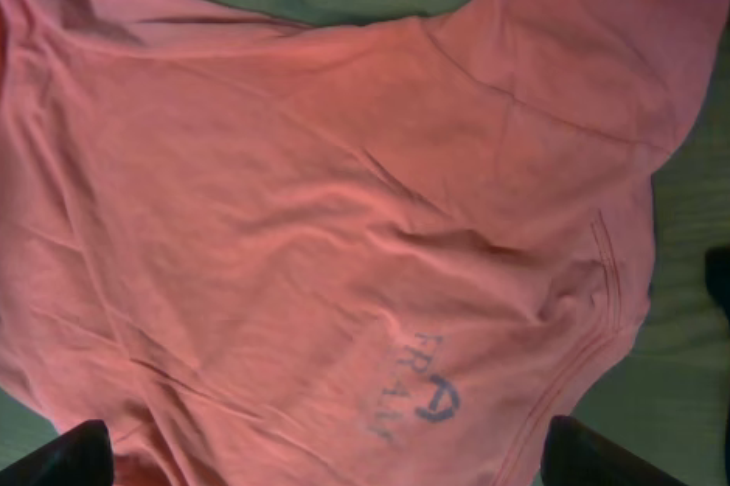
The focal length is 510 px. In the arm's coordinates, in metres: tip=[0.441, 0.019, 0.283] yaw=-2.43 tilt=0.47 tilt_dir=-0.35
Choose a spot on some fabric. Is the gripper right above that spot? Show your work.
Fabric: pixel (302, 222)
Going straight down, the gripper lands at: (418, 313)
Offset right in the image ≈ -0.091 m
Offset up in the image ≈ 0.069 m
Image right, in the arm's axes = (cos(yaw), sin(yaw)) = (cos(-2.43), sin(-2.43)) = (-0.757, -0.653)
Image up, in the arm's axes = (-sin(yaw), cos(yaw)) = (0.653, -0.757)
Move = offset right × image right + offset up × image up = -0.091 × (-0.757, -0.653) + 0.069 × (0.653, -0.757) = (0.114, 0.007) m
New position = tip + move = (0.441, 0.019) + (0.114, 0.007) = (0.555, 0.026) m
Length of the move = √(0.114² + 0.007²) = 0.114 m
Lined up (within 0.02 m)? 0.114 ≥ 0.02, so no
